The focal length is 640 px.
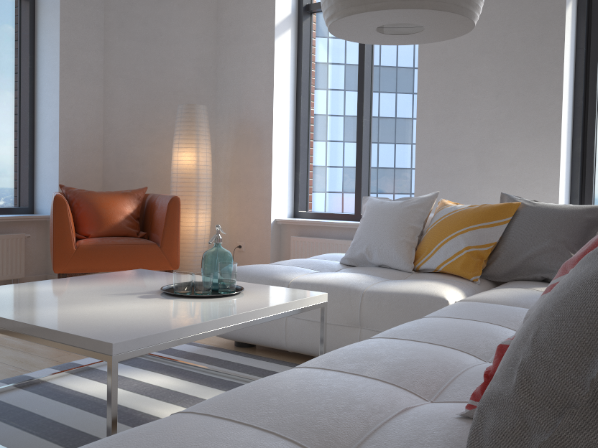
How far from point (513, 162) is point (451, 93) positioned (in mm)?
666

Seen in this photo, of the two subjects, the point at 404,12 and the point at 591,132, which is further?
the point at 591,132

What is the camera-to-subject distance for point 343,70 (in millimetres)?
5541

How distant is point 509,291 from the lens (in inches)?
109

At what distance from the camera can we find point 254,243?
18.2ft

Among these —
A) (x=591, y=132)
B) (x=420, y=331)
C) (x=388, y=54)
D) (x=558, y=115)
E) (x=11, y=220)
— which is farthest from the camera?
(x=388, y=54)

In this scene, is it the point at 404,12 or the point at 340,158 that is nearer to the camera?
the point at 404,12

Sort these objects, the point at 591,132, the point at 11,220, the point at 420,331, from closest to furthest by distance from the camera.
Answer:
the point at 420,331 < the point at 591,132 < the point at 11,220

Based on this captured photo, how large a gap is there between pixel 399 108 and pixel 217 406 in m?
4.31

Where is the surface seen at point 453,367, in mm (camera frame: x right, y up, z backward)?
(386, -357, -1607)

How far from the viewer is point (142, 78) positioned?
5.62 meters

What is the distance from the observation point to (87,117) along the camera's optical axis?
5.43 m

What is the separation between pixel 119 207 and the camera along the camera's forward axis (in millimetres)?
4749

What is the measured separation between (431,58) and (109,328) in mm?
3495

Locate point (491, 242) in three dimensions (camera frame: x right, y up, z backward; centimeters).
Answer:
(97, -9, -324)

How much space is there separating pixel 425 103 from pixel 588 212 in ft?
5.83

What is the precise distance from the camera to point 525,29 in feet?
13.9

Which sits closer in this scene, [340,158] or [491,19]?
[491,19]

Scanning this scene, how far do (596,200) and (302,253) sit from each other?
2.24m

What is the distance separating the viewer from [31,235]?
5.21 metres

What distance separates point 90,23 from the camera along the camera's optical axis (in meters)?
5.40

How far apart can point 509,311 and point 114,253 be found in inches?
115

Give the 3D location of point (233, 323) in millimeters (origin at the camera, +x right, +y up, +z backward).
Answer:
(-213, -324, -2079)
